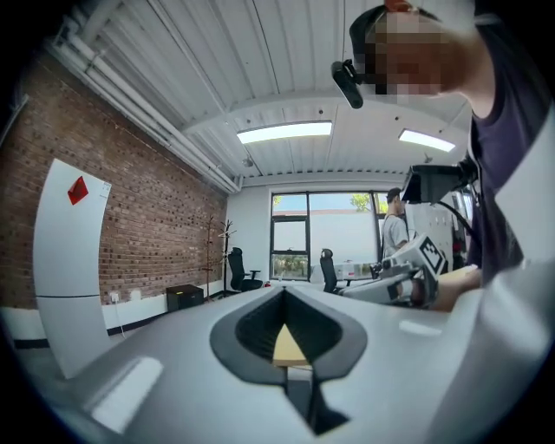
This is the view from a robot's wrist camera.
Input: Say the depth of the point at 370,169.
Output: 2.60 meters.
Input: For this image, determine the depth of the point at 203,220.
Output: 2.43 meters.
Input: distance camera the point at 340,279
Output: It's roughly 2.57 meters from the lens.
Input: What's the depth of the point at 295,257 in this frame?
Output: 3.03 meters from the camera.
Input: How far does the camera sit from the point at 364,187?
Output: That's 2.85 meters.
